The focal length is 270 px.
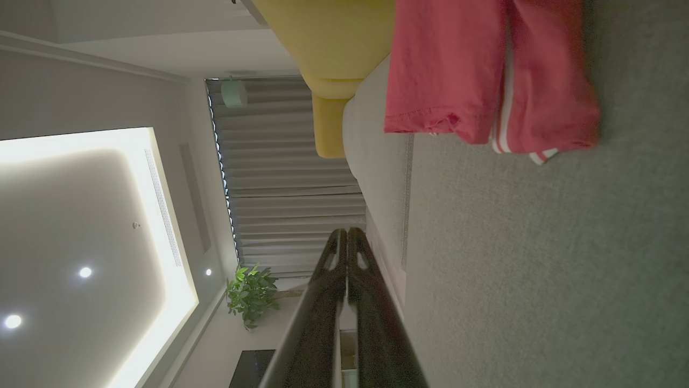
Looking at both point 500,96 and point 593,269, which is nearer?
point 593,269

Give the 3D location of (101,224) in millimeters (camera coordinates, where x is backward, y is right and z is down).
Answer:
(-2211, -2088, 81)

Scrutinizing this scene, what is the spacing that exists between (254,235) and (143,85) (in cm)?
222.9

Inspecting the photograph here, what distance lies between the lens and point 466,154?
0.701 ft

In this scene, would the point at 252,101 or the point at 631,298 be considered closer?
the point at 631,298

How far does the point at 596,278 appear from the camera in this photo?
113 mm

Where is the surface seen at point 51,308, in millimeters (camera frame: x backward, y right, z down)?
(-1754, -2058, 652)

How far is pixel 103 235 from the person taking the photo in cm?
223.1

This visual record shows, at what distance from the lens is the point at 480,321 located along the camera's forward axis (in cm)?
20.1

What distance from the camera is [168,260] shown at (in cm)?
305.7

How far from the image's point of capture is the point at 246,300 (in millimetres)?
3285

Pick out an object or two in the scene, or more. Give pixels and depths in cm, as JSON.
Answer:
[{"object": "garment", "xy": [484, 75], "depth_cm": 14.0}]

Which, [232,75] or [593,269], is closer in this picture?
[593,269]

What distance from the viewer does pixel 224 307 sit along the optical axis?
145.02 inches

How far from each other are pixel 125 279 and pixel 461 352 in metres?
3.132

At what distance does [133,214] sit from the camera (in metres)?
2.577

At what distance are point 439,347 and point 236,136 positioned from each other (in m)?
3.699

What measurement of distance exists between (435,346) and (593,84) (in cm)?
27.1
